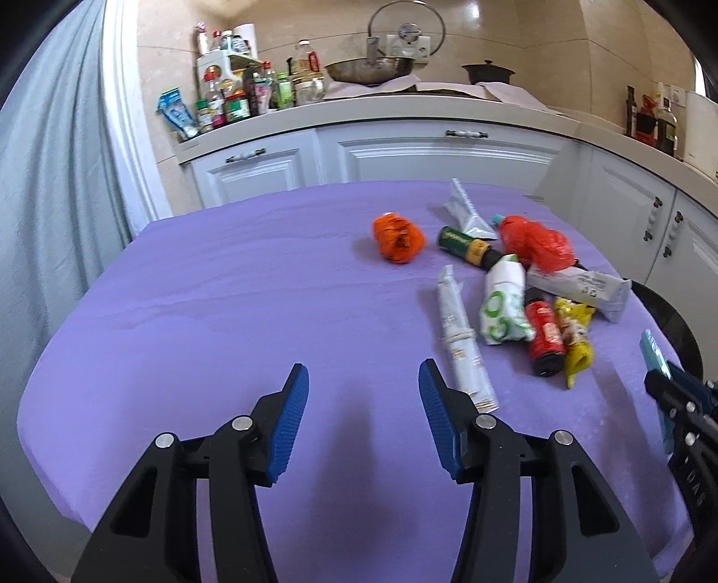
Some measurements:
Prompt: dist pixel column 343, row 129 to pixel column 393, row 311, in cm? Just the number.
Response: 59.0

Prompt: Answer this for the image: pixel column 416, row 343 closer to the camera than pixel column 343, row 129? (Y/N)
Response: Y

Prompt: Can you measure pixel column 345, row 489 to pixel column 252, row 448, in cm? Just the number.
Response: 6.9

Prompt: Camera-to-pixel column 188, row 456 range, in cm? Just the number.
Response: 6.2

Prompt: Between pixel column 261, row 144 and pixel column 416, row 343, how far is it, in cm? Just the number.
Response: 67.7

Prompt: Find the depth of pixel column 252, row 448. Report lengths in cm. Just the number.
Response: 6.8

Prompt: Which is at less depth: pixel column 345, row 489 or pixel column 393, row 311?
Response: pixel column 345, row 489

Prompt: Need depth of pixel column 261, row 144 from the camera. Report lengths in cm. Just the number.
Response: 59.8

